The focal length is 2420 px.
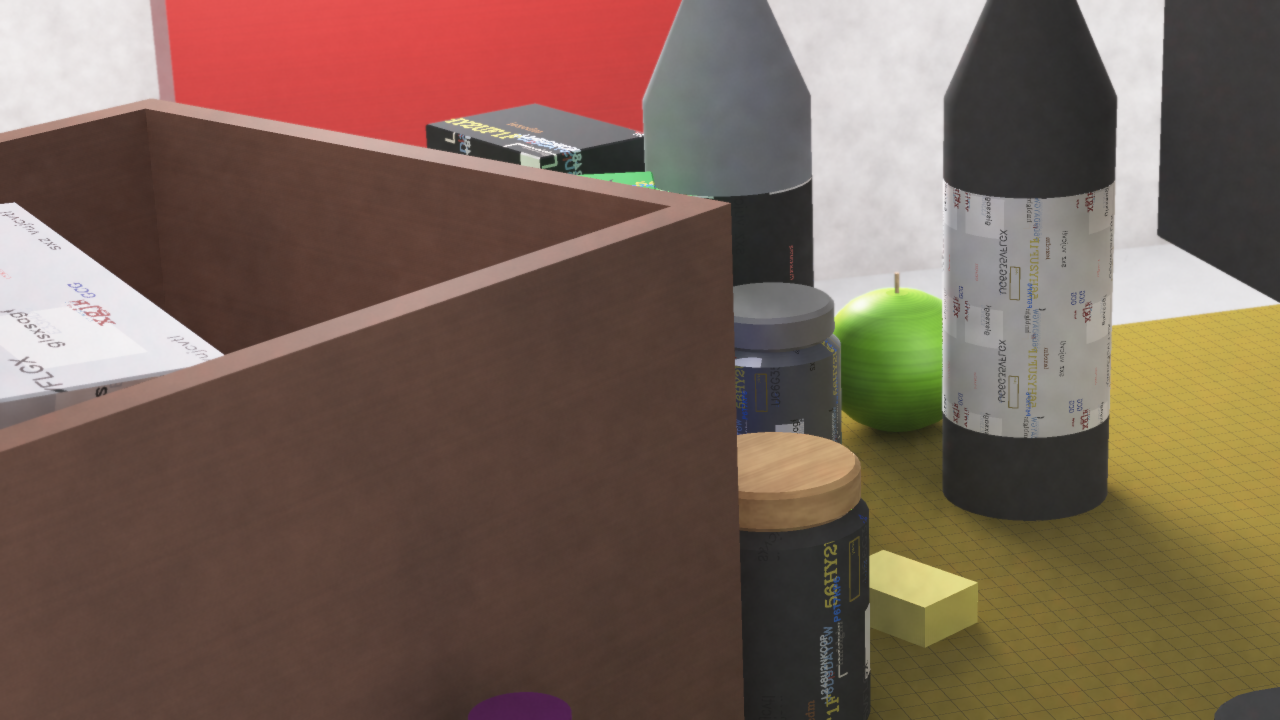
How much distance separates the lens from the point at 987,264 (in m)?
1.06

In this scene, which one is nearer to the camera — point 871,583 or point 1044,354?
point 871,583

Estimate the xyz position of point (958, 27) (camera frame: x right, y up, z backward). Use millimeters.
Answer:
(476, 497, -3615)

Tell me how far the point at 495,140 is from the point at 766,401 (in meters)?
0.22

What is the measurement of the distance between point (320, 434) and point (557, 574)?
0.12 m

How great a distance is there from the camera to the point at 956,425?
3.606ft

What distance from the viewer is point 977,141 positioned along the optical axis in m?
1.05

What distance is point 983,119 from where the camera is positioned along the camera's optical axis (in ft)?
3.42

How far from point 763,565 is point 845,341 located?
34.2 centimetres

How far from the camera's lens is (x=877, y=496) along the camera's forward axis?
3.696 ft

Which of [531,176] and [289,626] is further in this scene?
[531,176]

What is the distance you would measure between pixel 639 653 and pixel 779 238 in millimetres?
333

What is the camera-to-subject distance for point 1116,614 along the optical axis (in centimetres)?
99.3

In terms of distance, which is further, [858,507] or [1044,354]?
[1044,354]

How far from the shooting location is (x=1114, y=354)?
1309 mm

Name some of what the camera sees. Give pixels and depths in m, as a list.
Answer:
- block (919, 599): 0.972 m

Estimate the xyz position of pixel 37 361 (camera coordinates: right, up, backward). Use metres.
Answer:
(-0.160, 0.000, -0.644)

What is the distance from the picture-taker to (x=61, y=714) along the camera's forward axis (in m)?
0.61
